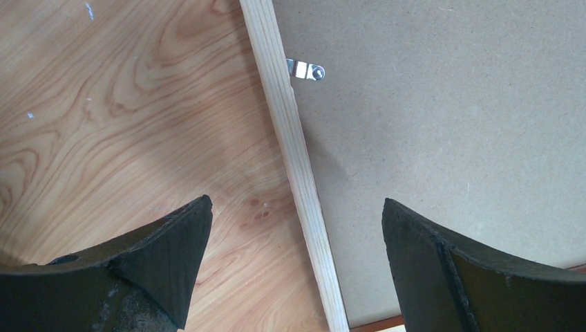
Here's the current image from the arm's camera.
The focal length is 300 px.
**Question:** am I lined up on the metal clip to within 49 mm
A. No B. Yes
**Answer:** B.

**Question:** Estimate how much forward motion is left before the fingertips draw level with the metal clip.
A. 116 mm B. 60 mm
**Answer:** B.

